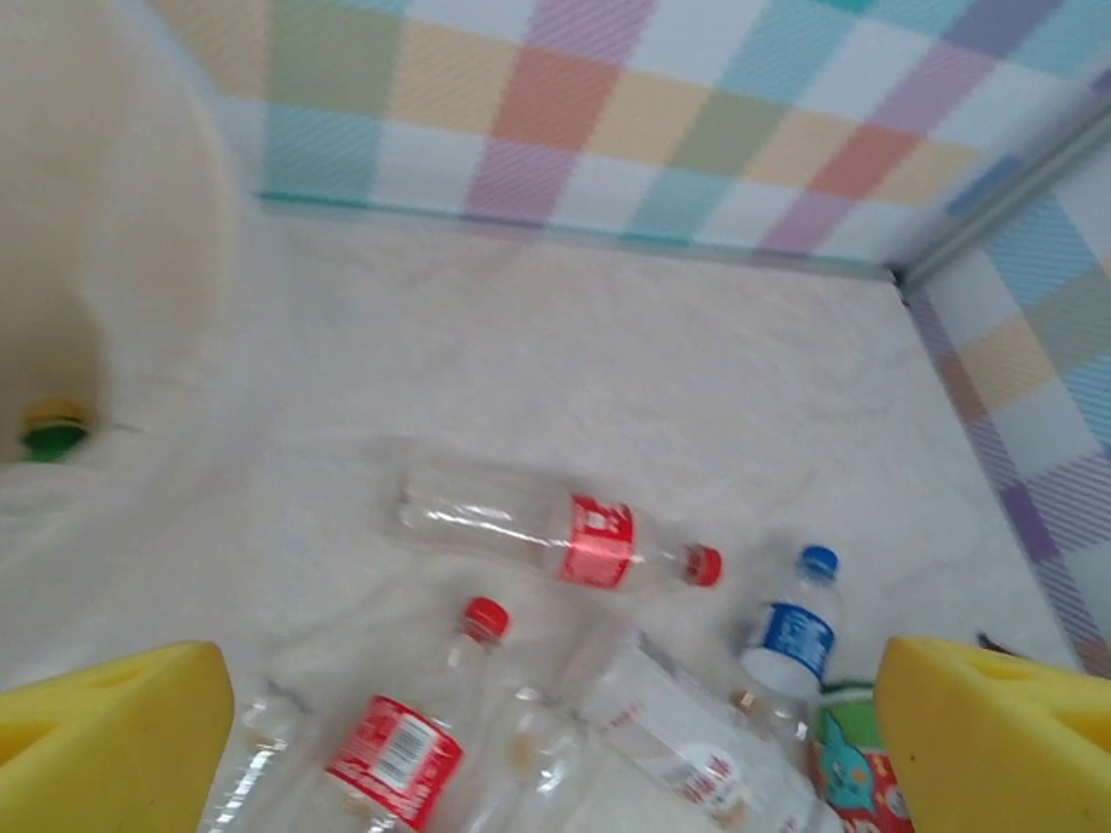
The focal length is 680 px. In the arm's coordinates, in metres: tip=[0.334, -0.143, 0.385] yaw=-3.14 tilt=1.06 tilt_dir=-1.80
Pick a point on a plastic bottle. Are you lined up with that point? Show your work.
Plastic bottle: at (460, 504)
Spot straight below the gripper: (311, 795)
Offset right in the image ≈ 0.075 m
Offset up in the image ≈ 0.187 m
Image right, in the arm's axes = (cos(yaw), sin(yaw)) = (cos(-3.14), sin(-3.14)) = (-1.000, -0.002)
Image up, in the arm's axes = (-sin(yaw), cos(yaw)) = (0.002, -1.000)
Move = offset right * image right + offset up * image up = 0.075 * (-1.000, -0.002) + 0.187 * (0.002, -1.000) = (-0.075, -0.187) m
Target = tip + move = (0.334, -0.143) + (-0.075, -0.187) = (0.259, -0.330) m
Length of the move = sqrt((-0.075)^2 + (-0.187)^2) = 0.201 m
Lined up (within 0.02 m)? 0.201 >= 0.02, so no
